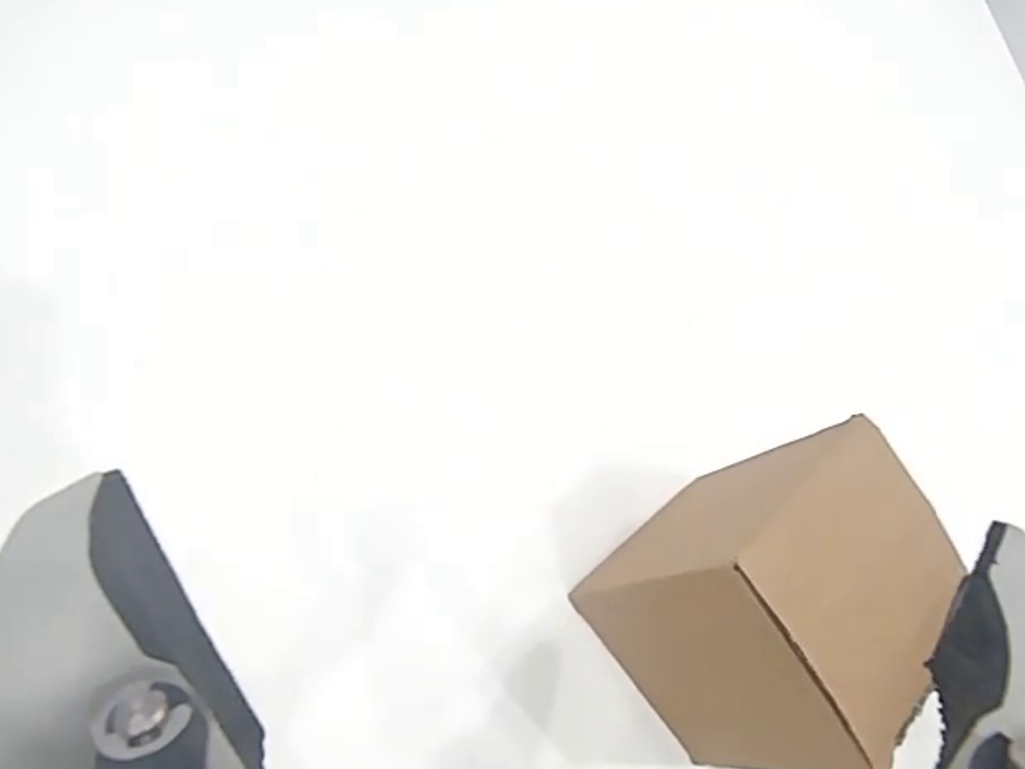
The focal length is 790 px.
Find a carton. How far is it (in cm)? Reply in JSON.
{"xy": [772, 618], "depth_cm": 20.7}
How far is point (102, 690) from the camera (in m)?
0.077
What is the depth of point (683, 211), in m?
0.342
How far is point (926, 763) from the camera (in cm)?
35.2
